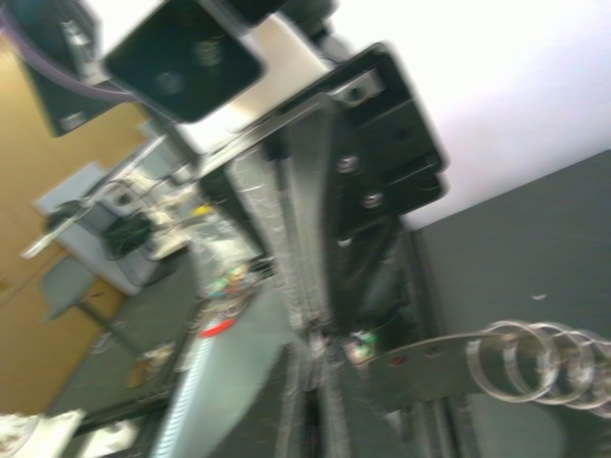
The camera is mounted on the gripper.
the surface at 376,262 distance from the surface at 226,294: 79 centimeters
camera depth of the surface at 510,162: 70 centimeters
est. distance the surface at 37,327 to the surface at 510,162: 355 centimeters
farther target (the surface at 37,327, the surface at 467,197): the surface at 37,327
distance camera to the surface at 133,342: 286 centimeters
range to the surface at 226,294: 90 centimeters
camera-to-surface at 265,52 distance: 14 centimeters
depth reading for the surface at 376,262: 14 centimeters
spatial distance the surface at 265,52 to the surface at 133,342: 314 centimeters
